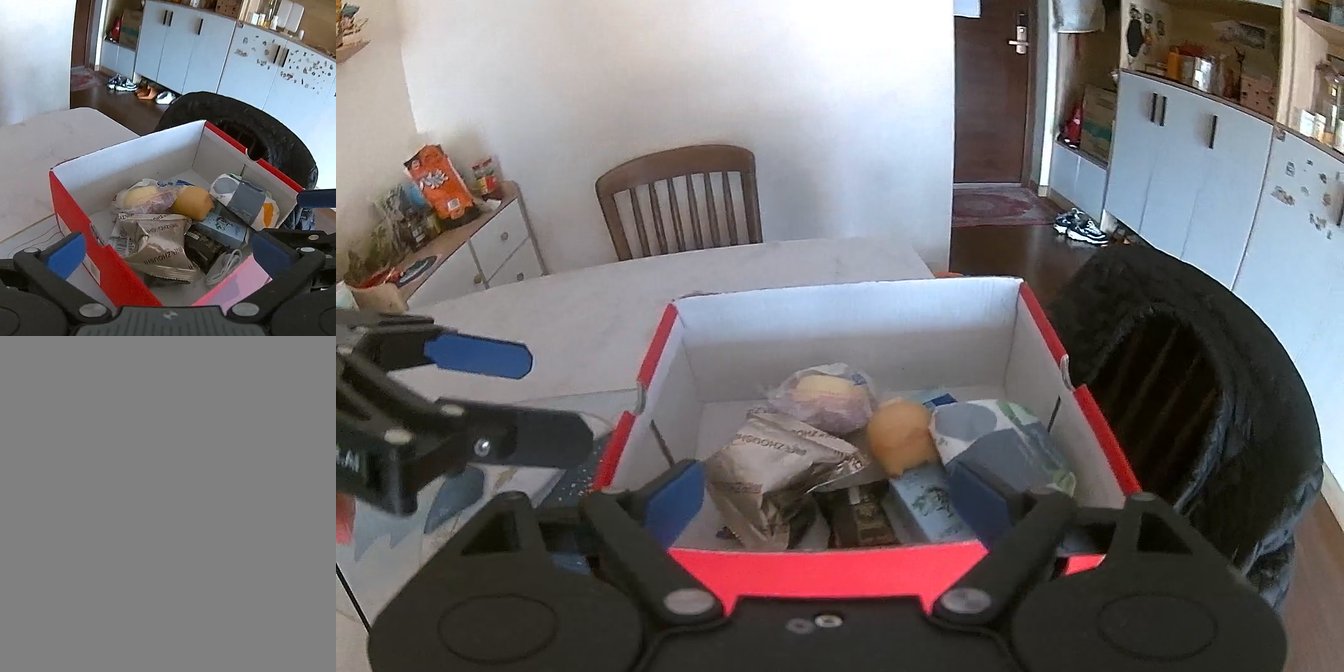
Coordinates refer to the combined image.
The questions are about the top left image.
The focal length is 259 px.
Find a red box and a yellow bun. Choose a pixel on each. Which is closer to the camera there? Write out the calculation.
Red box: at (75, 207), depth ≈ 24.1 cm
Yellow bun: at (193, 206), depth ≈ 34.8 cm
Comparison: 24.1 < 34.8
Closer: red box
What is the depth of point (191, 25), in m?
1.931
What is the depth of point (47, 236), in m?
0.321
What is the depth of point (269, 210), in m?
0.347
